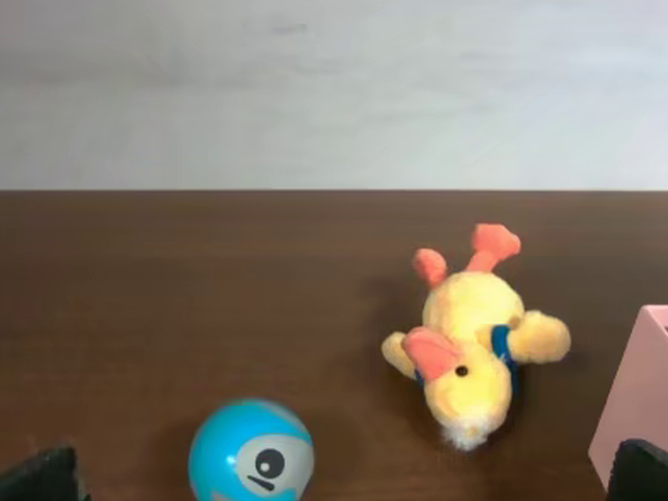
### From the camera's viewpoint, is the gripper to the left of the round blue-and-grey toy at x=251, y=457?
No.

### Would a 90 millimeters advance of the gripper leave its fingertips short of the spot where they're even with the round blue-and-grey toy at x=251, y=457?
Yes.

